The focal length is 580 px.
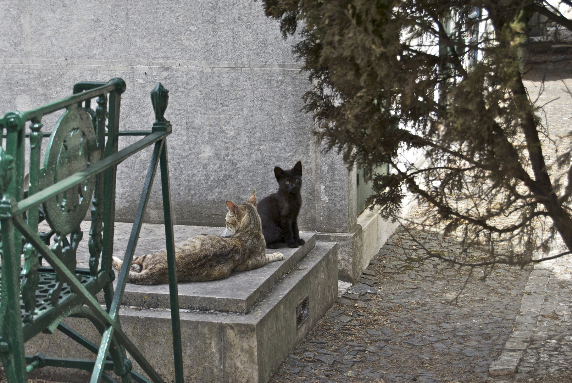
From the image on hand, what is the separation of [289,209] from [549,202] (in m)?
2.36

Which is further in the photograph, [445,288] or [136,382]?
[445,288]

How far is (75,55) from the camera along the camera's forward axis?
5.88m

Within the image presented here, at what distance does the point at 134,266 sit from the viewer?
4.14 m

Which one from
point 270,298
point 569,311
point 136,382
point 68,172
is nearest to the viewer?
point 68,172

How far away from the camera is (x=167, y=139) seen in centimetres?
580

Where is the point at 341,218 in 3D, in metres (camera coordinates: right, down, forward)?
(0.55, 0.27, 5.73)

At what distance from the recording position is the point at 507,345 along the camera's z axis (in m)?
4.36

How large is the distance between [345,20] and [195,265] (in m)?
2.11

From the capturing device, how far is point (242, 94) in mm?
5637

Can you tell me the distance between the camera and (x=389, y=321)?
5.07 meters

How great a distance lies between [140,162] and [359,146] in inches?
127

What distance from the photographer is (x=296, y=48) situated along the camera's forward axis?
3.47 metres

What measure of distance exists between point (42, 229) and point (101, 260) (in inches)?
129

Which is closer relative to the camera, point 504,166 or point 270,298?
point 504,166

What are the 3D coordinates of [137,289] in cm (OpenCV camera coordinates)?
(-101, 67, 395)

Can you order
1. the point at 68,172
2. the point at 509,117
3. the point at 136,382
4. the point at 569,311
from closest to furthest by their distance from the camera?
the point at 68,172 → the point at 509,117 → the point at 136,382 → the point at 569,311

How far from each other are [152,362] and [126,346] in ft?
5.08

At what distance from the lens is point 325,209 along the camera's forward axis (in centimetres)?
575

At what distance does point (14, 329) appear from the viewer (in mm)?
1686

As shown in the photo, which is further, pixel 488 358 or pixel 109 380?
pixel 488 358

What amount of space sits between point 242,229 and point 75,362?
1919mm

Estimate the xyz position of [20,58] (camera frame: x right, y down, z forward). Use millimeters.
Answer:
(-2752, -1374, 5984)
